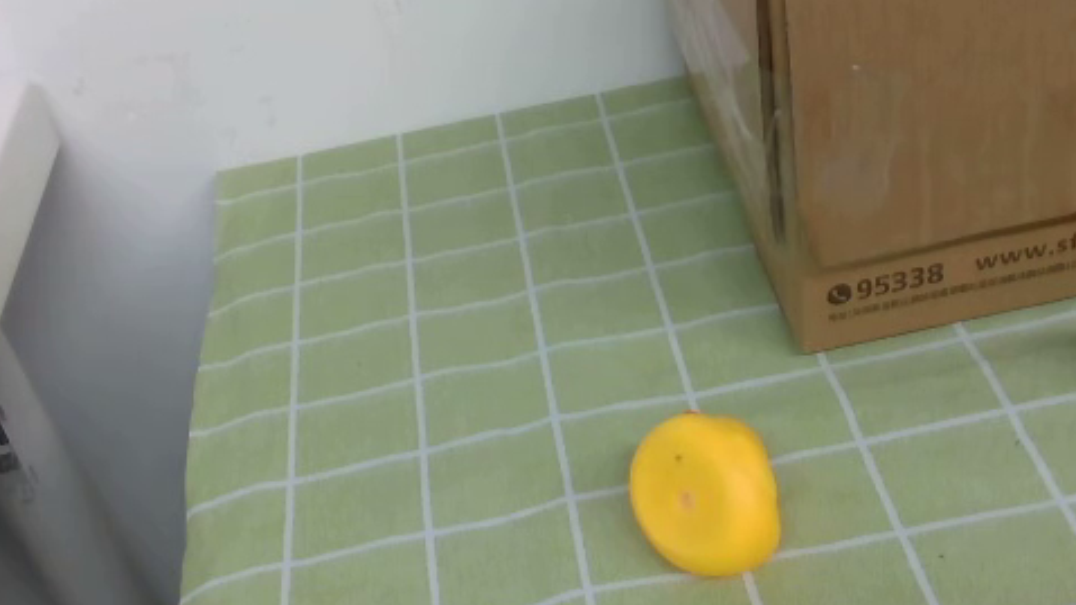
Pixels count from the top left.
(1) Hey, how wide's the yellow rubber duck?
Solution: The span of the yellow rubber duck from edge to edge is 1.9 inches.
